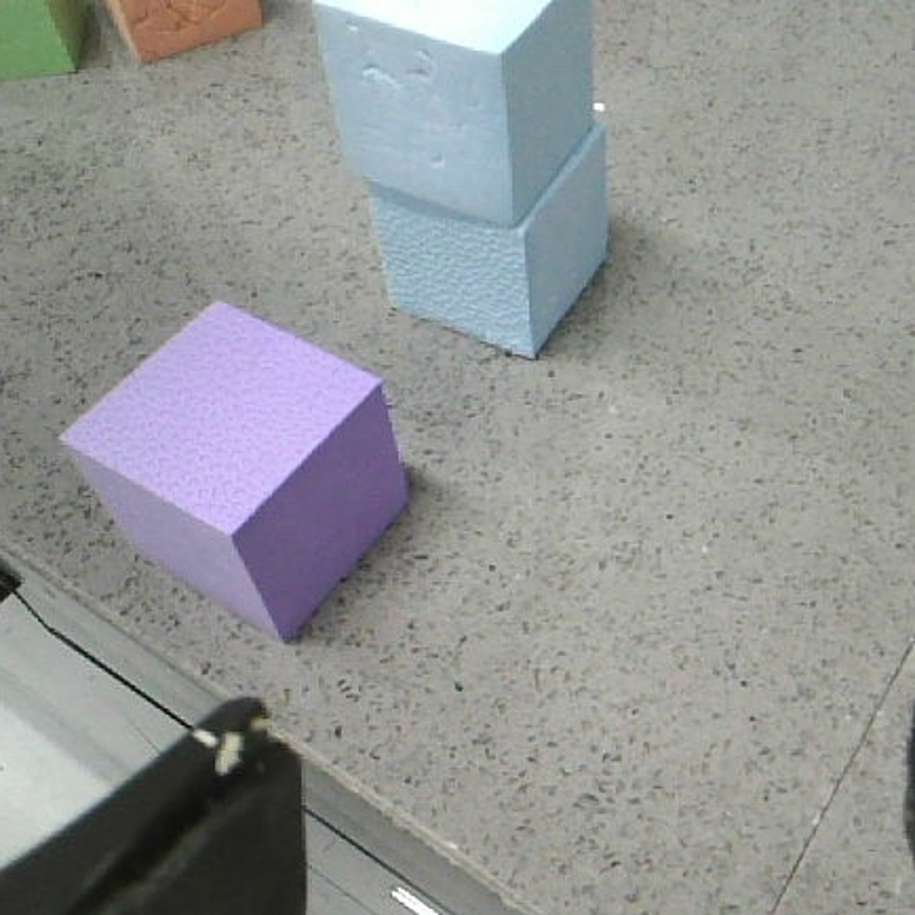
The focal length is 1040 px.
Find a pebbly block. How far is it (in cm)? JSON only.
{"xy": [462, 100], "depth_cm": 28.8}
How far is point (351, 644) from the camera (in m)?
0.304
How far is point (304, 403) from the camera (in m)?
0.280
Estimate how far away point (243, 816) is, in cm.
10.0
